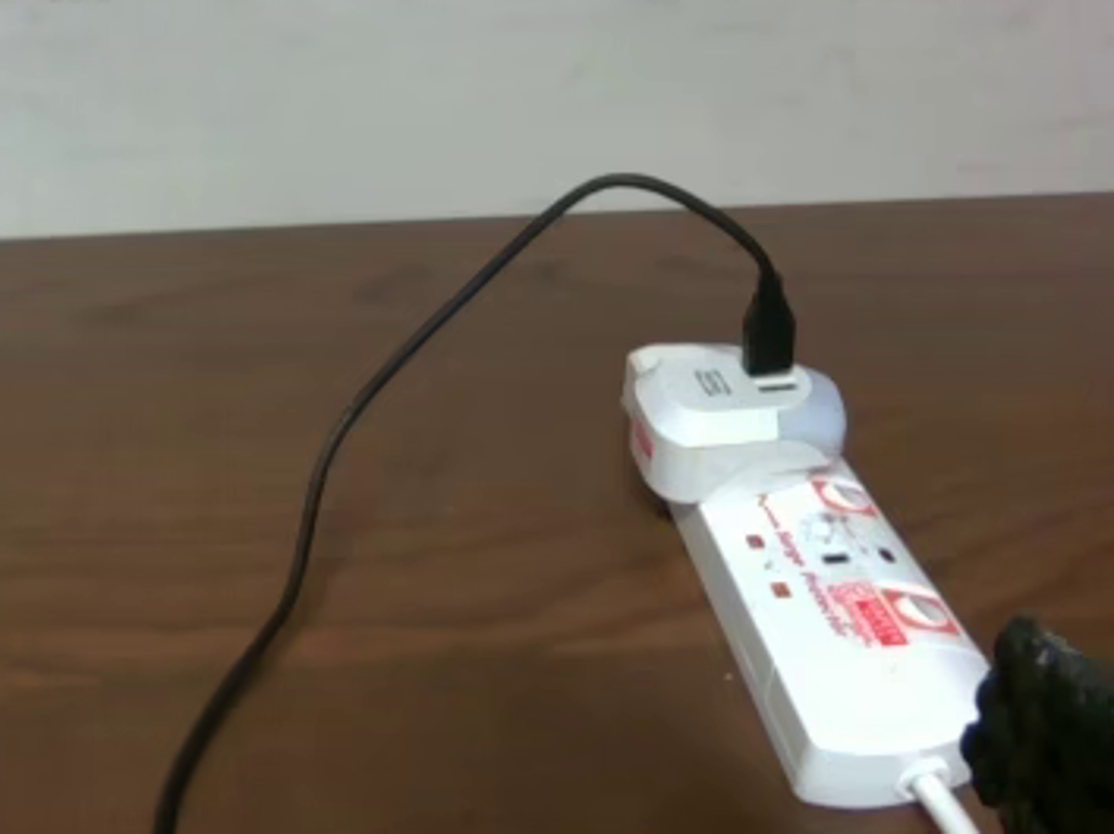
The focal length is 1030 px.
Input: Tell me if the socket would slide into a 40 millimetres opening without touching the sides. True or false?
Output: False
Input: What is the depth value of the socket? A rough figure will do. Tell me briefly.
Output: From the lens, the socket is about 296 millimetres away.
